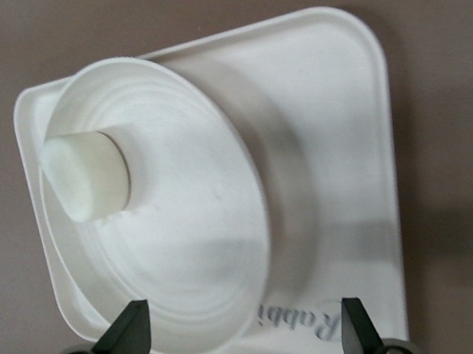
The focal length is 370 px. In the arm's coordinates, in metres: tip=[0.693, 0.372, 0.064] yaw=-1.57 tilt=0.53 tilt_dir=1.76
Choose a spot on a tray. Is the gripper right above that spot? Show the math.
Tray: at (298, 80)
Where the gripper would land: (303, 256)
Error right in the image ≈ -0.003 m
Error up in the image ≈ 0.101 m
Image right, in the arm's axes = (cos(yaw), sin(yaw)) = (cos(-1.57), sin(-1.57)) = (0.001, -1.000)
Image up, in the arm's axes = (-sin(yaw), cos(yaw)) = (1.000, 0.001)
Move = error right · image right + error up · image up = -0.003 · (0.001, -1.000) + 0.101 · (1.000, 0.001) = (0.101, 0.003) m
New position = tip + move = (0.693, 0.372) + (0.101, 0.003) = (0.794, 0.375) m
Length of the move = √(0.101² + 0.003²) = 0.101 m
Lined up (within 0.02 m)? 0.101 ≥ 0.02, so no
